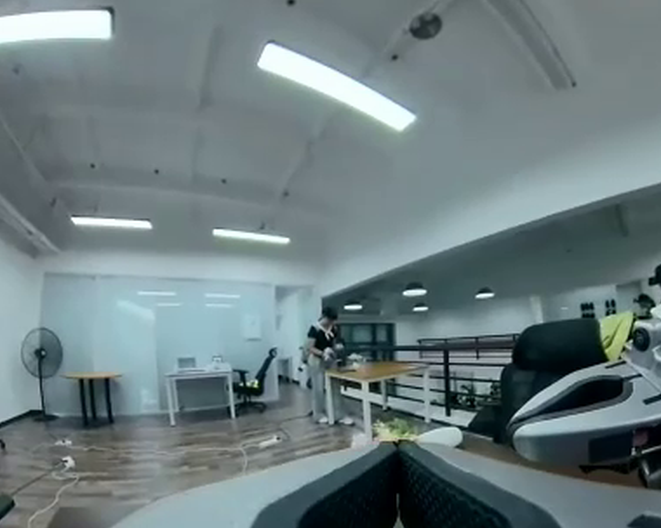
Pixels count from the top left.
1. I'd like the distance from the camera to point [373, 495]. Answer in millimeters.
Roughly 68 mm.
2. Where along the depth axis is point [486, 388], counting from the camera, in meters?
Roughly 2.626 m.
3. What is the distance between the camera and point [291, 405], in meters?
Roughly 4.208 m.
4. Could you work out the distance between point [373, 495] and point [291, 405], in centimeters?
Roughly 482.2 cm.
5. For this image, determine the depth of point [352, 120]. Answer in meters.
Roughly 3.086 m.
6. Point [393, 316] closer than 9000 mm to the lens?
Yep.
